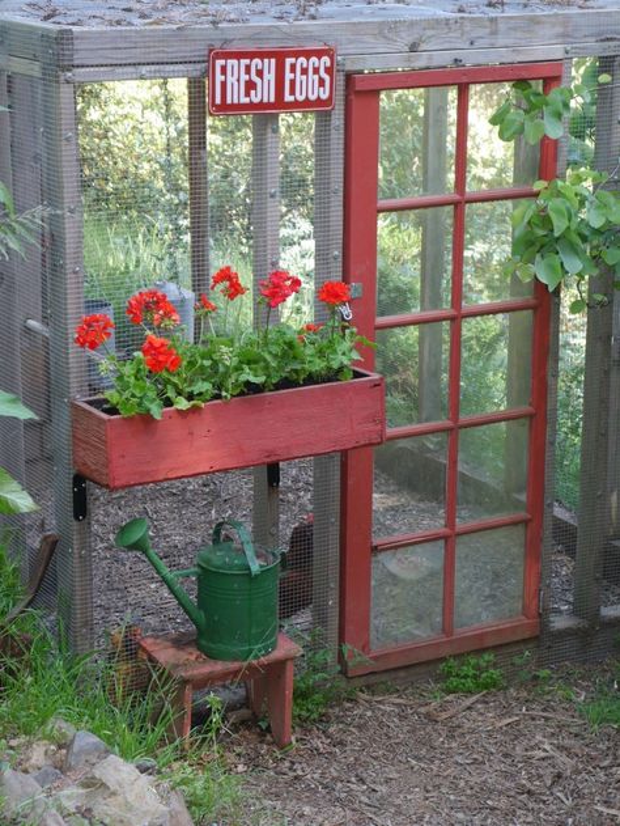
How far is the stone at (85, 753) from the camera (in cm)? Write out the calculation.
Edges: (66, 750), (110, 750)
Physical span: about 12.1 cm
Apparent span = 110 - 66 = 44 px
Focal length: about 1500 px
Depth = focal length * physical span / apparent span = 1500 * 12.1 / 44 = 412.5 cm
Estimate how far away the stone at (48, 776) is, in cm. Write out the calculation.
Edges: (38, 784), (57, 768)
Physical span: about 6.4 cm
Apparent span = sqrt((57 - 38)^2 + (784 - 768)^2) = 25 px
Depth = focal length * physical span / apparent span = 1500 * 6.4 / 25 = 384.0 cm
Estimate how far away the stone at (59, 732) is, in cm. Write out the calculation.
Edges: (47, 725), (73, 739)
Physical span: about 8.2 cm
Apparent span = sqrt((73 - 47)^2 + (739 - 725)^2) = 30 px
Depth = focal length * physical span / apparent span = 1500 * 8.2 / 30 = 410.0 cm
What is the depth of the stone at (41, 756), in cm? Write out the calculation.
Edges: (21, 756), (57, 756)
Physical span: about 10.0 cm
Apparent span = 57 - 21 = 36 px
Depth = focal length * physical span / apparent span = 1500 * 10.0 / 36 = 416.7 cm
